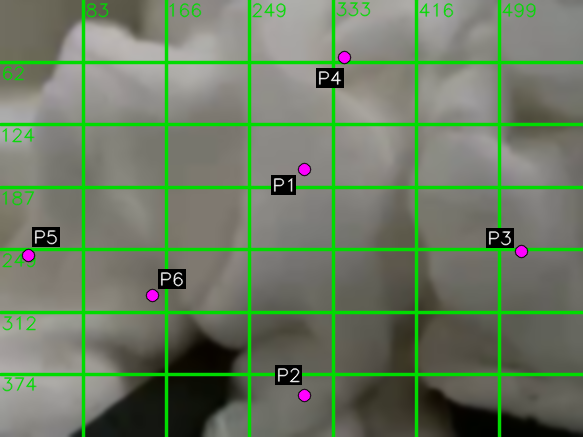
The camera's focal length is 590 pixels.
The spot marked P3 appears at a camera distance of 7 cm.
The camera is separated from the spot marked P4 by 9 cm.
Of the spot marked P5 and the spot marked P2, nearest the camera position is the spot marked P2.
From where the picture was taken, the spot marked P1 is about 8 cm away.
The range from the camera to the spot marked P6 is 9 cm.
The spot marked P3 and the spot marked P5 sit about 8 cm from each other.
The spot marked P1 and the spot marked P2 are 3 cm apart.
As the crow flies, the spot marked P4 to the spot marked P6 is 5 cm.
